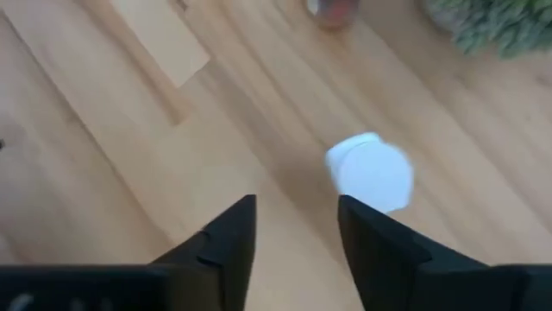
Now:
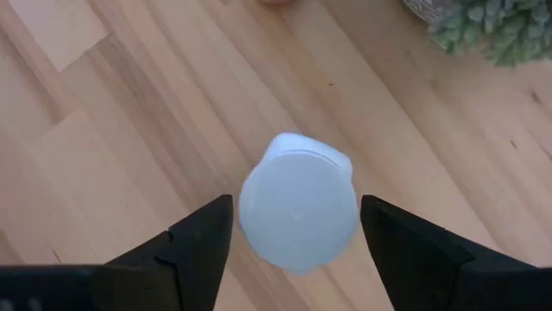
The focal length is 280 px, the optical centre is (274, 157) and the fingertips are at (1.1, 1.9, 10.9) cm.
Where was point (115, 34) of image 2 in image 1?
[216, 58]
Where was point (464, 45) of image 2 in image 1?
[476, 47]
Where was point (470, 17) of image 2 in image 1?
[478, 30]
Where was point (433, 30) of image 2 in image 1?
[454, 40]
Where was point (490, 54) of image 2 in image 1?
[495, 52]
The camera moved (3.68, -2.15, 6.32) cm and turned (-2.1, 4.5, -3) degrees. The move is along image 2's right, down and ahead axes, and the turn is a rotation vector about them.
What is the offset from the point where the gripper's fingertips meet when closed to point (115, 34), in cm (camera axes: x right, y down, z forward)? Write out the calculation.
Same point in image 1: (216, 58)
Lens distortion: small
Corrected for the turn = (216, 58) rotated by (2.1, -4.5, 3) degrees = (197, 41)
Parallax in x = 197 − 115 = 82 px
Pixels from centre = 197 − 274 = -77 px
Depth = (focal length × move right − pixels from centre × move ahead) / parallax = (280 × 3.68 − (-77) × 6.32) / 82 = (1030.4 − (-486.64)) / 82 = 1517.04 / 82 = 18.5 cm
Right of the camera = (x − centre x) × depth / focal length = (115 − 274) × 18.5 / 280 = -10.5 cm
Down from the camera = (y − centre y) × depth / focal length = (34 − 157) × 18.5 / 280 = -8.1 cm
From the fingertips = (right, down, depth) − fingertips = (-10.5, -8.1, 18.5) − (1.1, 1.9, 10.9) = (-11.6, -10.0, 7.6) cm
Between the fingers? no
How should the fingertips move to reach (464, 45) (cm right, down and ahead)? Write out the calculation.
Same point in image 1: (476, 47)
Lens distortion: small, but the shift is too small to rely on once the turn is undone
Estimated depth ≈ 10.7 cm
Right of the camera = (x − centre x) × depth / focal length = (464 − 274) × 10.7 / 280 = 7.3 cm
Down from the camera = (y − centre y) × depth / focal length = (45 − 157) × 10.7 / 280 = -4.3 cm
From the fingertips = (right, down, depth) − fingertips = (7.3, -4.3, 10.7) − (1.1, 1.9, 10.9) = (6.2, -6.2, -0.2) cm
Between the fingers? no
